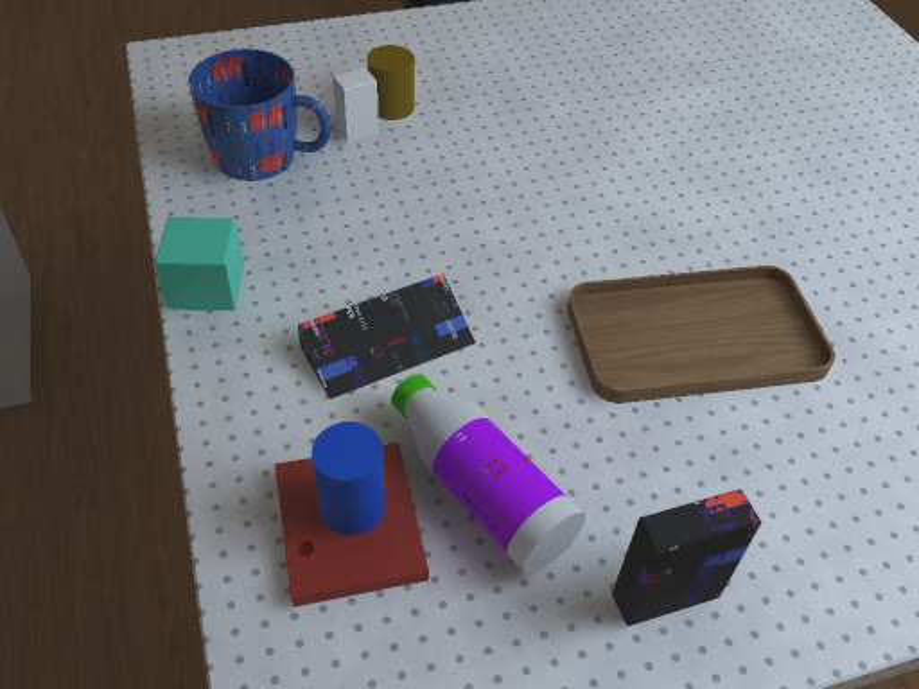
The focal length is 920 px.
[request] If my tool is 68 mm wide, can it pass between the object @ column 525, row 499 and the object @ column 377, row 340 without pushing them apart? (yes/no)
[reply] no
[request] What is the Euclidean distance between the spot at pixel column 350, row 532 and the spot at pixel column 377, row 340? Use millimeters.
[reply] ~167 mm
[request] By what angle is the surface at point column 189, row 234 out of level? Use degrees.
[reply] ~0 deg
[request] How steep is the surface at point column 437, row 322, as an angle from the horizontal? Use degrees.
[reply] ~25 deg
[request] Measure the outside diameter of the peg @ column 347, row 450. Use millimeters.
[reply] ~43 mm
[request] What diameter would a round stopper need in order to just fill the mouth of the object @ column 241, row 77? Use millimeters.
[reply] ~86 mm
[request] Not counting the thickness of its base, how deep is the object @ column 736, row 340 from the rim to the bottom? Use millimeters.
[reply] ~12 mm
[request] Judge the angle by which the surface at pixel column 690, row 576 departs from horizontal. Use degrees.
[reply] ~90 deg
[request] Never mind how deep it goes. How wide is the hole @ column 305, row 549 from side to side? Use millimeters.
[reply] ~10 mm
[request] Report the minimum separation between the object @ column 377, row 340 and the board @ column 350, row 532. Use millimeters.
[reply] ~56 mm
